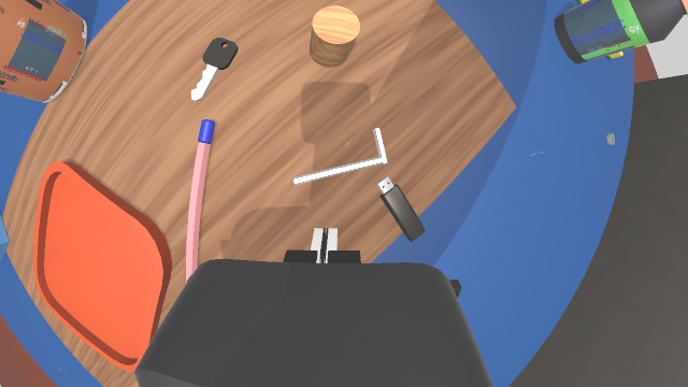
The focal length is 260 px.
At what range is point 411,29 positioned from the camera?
0.144 m

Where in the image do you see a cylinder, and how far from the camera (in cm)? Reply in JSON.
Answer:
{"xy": [333, 36], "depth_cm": 10.8}

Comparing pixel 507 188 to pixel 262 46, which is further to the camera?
pixel 507 188

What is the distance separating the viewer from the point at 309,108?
0.138 meters

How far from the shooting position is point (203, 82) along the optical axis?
0.124 metres

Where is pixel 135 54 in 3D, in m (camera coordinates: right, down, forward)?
(-0.136, -0.091, 0.115)

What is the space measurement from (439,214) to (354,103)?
0.085 metres

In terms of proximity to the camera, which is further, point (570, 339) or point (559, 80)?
point (570, 339)

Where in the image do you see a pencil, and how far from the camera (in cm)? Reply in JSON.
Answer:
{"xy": [197, 196], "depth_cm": 12.4}

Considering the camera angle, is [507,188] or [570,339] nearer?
[507,188]

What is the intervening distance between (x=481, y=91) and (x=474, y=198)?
7.5cm

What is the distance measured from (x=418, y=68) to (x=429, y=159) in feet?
0.193

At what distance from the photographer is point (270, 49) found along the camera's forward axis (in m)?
0.131

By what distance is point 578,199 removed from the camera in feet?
0.610

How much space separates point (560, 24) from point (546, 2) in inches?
1.35

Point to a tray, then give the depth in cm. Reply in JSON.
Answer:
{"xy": [99, 264], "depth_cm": 11.7}

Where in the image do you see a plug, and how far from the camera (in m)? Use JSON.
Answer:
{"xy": [400, 209], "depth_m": 0.145}

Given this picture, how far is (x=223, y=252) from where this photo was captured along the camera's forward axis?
0.446ft

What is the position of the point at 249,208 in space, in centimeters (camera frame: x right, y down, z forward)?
(-5.2, 0.8, 13.7)

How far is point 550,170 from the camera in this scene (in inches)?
6.86

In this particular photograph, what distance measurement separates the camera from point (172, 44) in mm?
119

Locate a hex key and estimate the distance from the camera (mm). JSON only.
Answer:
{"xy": [349, 166], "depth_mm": 141}
